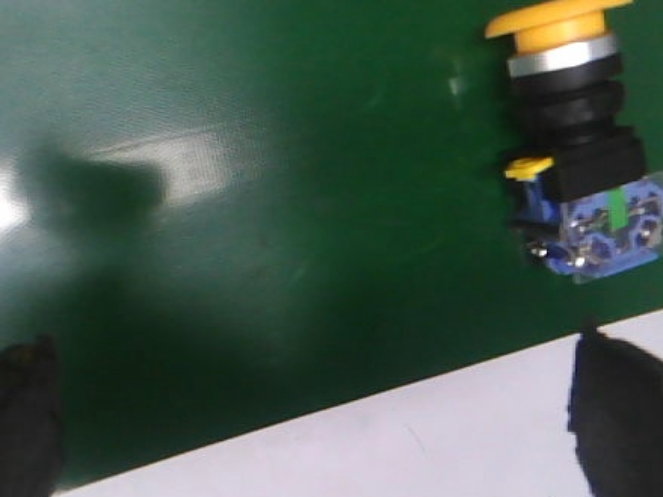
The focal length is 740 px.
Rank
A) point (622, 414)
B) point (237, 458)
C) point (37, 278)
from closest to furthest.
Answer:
point (622, 414) < point (37, 278) < point (237, 458)

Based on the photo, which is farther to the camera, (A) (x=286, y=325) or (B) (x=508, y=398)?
(B) (x=508, y=398)

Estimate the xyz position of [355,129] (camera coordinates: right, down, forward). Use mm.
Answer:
(7, -34, 213)

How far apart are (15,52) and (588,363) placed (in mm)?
158

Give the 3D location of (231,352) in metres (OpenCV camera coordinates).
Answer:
(-0.028, 0.029, 0.208)

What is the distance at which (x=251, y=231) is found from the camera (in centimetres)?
20.7

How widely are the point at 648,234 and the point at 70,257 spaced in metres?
0.160

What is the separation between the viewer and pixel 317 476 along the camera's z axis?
0.914 feet

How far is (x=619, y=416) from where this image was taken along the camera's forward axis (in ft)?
0.304

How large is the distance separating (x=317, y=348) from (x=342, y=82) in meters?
0.077

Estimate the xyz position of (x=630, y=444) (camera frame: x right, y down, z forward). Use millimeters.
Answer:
(36, 23, 91)

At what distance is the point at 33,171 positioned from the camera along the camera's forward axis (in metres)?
0.190

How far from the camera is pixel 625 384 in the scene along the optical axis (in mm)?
91

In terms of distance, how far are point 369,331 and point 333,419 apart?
7.2cm

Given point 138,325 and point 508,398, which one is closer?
point 138,325

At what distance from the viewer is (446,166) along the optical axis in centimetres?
22.1

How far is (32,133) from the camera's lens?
0.189 m

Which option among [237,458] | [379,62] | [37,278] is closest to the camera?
[37,278]

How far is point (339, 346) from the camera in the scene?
0.711ft

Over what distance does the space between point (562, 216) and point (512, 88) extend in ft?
0.137

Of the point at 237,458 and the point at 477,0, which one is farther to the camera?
the point at 237,458

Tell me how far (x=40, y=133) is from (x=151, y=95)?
0.099 feet

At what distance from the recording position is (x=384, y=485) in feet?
0.939
